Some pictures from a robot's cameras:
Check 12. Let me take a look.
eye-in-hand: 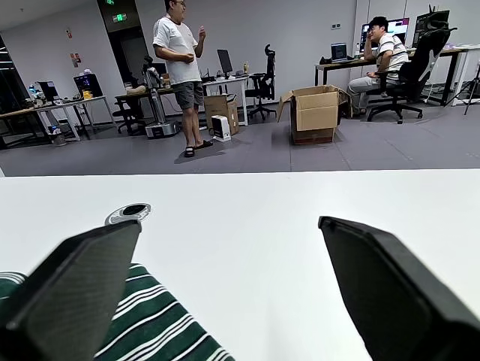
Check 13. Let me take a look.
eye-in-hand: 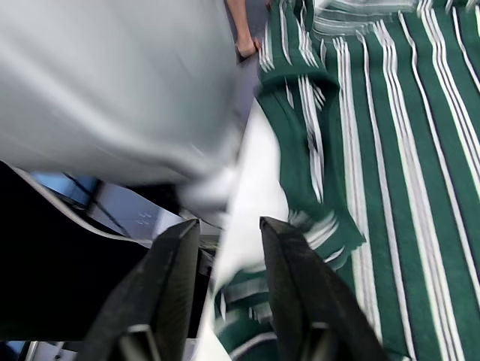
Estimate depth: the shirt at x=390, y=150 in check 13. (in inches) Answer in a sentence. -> It's about 6.6 inches away.
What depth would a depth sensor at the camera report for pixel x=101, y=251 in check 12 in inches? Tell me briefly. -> Maybe 2.7 inches.
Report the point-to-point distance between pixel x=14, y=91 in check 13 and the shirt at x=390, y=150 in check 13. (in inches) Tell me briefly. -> Estimated: 8.9 inches.
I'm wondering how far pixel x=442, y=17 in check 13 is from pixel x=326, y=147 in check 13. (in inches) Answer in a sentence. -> I'd say 6.8 inches.
